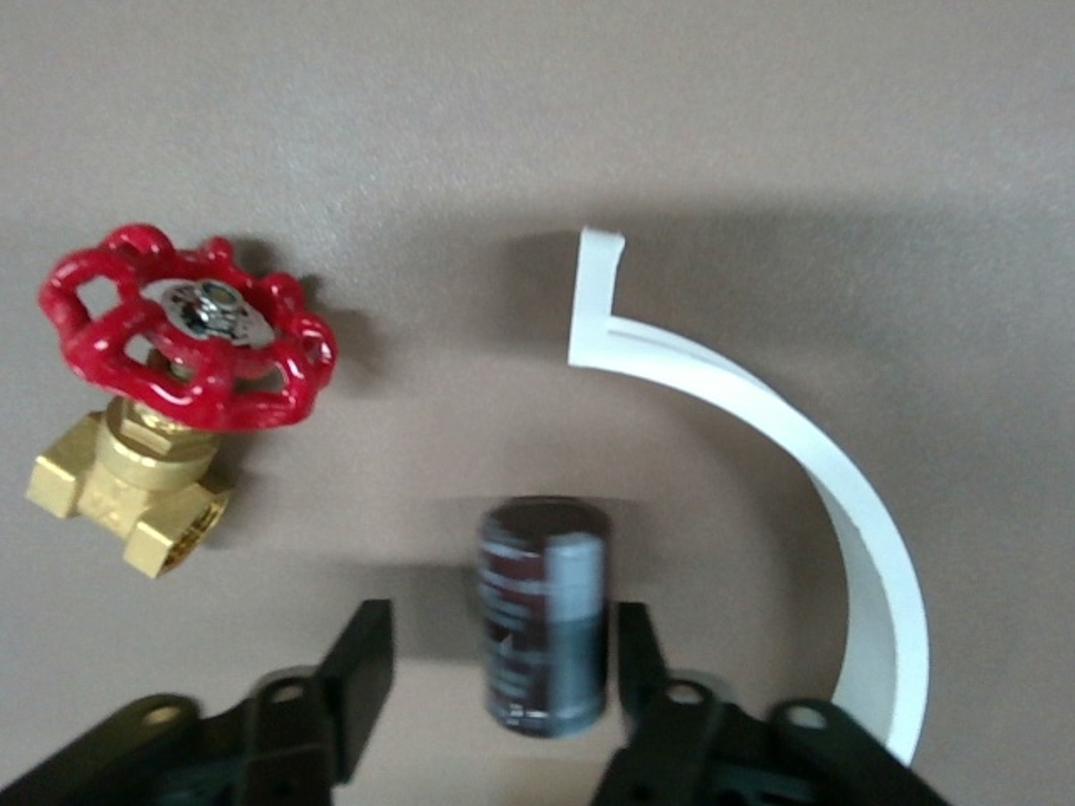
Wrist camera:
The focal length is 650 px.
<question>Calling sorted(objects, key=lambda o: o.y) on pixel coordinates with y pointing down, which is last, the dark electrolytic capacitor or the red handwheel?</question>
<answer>the dark electrolytic capacitor</answer>
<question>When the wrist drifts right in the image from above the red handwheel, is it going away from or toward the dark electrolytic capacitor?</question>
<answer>toward</answer>
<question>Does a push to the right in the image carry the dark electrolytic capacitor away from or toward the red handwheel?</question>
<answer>away from</answer>
